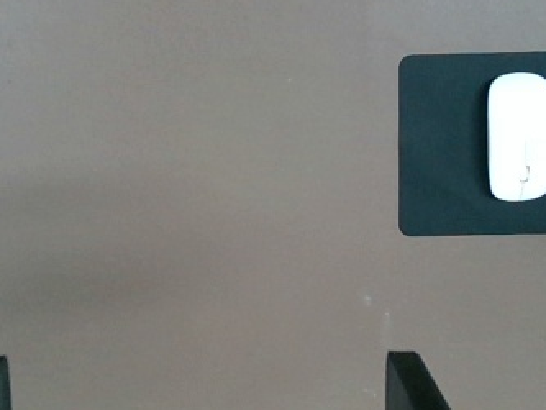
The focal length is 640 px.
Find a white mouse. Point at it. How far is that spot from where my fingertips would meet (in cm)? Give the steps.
Where the fingertips would meet: at (201, 365), depth: about 16.4 cm
White mouse: at (522, 102), depth: about 53.9 cm
Ahead = object depth - fingertip depth = 53.9 - 16.4 = 37.5 cm
Right of the fingertips: about 24.9 cm
Down from the fingertips: about -8.2 cm
Distance = sqrt(ahead^2 + right^2 + down^2) = sqrt(37.5^2 + 24.9^2 + (-8.2)^2) = 45.8 cm
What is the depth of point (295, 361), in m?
0.590
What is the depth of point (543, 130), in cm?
53.9
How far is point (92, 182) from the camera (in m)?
0.576
